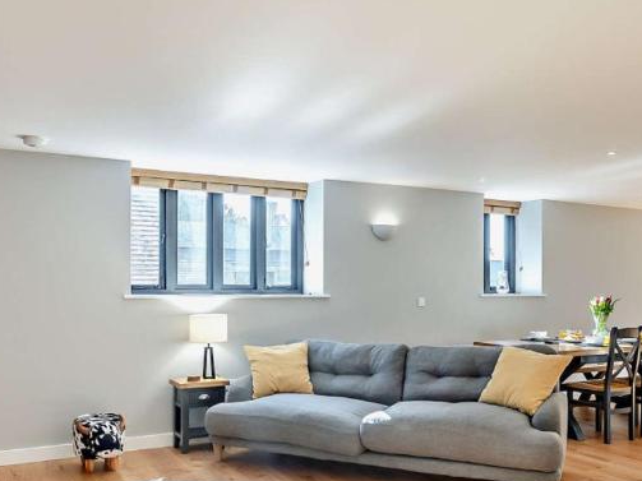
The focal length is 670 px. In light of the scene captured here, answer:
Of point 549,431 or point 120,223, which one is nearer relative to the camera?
point 549,431

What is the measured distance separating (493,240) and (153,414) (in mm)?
4444

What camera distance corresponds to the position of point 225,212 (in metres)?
6.09

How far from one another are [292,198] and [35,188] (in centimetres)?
231

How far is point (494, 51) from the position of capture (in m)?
3.02

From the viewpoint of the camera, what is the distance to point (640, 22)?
269cm

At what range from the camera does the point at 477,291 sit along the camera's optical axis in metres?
7.21

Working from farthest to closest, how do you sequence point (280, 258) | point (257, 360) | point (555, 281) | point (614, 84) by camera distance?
point (555, 281) → point (280, 258) → point (257, 360) → point (614, 84)

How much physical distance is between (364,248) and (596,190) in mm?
2601

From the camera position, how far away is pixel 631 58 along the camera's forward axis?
309 cm

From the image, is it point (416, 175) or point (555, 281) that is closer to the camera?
point (416, 175)

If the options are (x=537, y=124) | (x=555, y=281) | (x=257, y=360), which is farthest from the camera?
(x=555, y=281)

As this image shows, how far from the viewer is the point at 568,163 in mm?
5619

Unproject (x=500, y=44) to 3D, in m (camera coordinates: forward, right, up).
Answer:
(2.93, 0.77, 0.84)

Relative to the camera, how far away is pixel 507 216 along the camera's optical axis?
7928 millimetres

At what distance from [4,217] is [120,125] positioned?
4.47ft

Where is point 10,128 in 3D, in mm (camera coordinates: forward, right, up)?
(4353, -1967, 702)

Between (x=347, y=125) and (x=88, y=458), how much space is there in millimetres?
2903

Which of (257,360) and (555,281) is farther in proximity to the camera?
(555,281)

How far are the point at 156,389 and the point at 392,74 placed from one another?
335 cm

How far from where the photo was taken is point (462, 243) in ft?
23.4

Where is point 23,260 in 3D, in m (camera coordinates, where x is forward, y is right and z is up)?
(5.01, -2.21, -0.16)

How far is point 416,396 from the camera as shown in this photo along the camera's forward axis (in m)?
4.84
